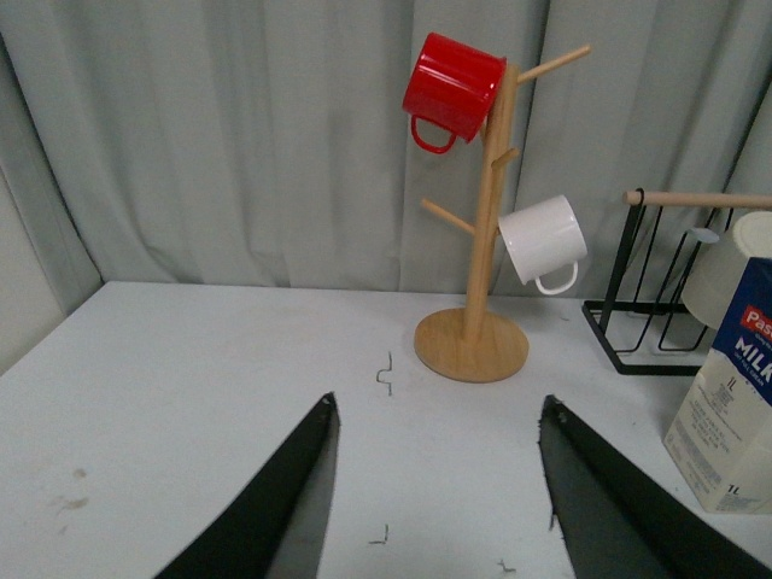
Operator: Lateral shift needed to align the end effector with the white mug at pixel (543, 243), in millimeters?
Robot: right: 135
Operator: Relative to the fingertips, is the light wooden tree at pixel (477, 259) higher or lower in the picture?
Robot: higher
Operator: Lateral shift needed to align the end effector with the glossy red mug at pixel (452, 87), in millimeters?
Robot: right: 43
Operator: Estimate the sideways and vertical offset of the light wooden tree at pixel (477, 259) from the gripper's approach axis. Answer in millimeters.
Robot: right: 81 / down: 136
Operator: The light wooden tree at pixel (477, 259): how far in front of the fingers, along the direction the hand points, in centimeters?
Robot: 34.9
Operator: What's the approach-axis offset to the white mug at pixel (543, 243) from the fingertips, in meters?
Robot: 0.326
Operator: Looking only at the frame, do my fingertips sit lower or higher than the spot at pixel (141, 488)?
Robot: higher
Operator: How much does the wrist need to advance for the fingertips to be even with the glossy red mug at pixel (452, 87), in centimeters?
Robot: 32.4
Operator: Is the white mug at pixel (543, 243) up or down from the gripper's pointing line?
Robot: down
